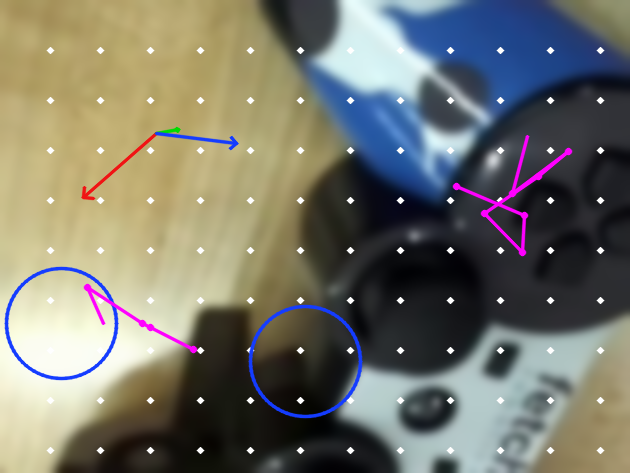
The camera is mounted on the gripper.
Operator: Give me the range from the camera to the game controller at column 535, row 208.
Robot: 16.3 centimeters.
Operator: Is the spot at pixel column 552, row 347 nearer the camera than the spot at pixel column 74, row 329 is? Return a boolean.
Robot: True
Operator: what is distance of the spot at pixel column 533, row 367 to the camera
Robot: 18.9 centimeters.
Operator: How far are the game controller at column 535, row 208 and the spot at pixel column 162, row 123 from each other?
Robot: 8.9 centimeters.
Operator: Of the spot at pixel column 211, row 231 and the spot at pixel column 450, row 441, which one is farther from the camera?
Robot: The spot at pixel column 211, row 231.
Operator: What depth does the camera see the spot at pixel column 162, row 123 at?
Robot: 22.1 centimeters.
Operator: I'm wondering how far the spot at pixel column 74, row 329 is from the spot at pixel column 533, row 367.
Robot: 10.6 centimeters.
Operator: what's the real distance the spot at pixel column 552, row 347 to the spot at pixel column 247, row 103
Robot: 7.9 centimeters.
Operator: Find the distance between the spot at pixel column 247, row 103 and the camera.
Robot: 22.0 centimeters.
